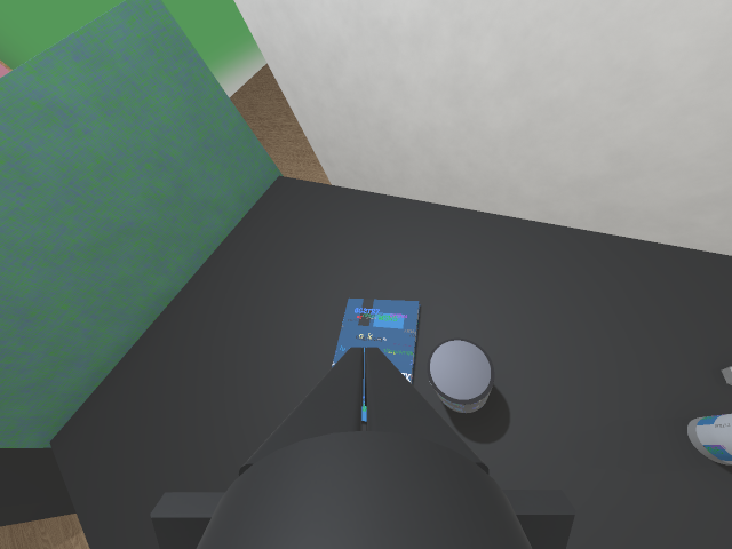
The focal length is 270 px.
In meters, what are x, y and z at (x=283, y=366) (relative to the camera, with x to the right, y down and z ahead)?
(-0.155, 0.172, 0.506)

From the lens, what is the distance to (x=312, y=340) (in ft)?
1.690

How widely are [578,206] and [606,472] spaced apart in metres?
0.549

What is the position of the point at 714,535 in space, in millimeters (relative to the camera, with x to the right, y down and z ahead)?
(341, 256, 264)

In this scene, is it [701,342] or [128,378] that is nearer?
[701,342]

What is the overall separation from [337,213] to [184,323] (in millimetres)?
455

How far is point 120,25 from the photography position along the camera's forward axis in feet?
1.617

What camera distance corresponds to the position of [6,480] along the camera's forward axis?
1067mm

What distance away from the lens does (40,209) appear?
0.481 m

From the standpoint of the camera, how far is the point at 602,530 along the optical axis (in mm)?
288

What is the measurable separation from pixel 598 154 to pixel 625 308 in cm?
32.1

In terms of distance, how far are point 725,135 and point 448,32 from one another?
18.20 inches

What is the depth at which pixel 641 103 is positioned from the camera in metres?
0.431

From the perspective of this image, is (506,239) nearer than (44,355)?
Yes

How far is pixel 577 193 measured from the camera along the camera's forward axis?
60.7cm

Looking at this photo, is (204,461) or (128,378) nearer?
(204,461)

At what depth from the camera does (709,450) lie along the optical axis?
0.281 meters
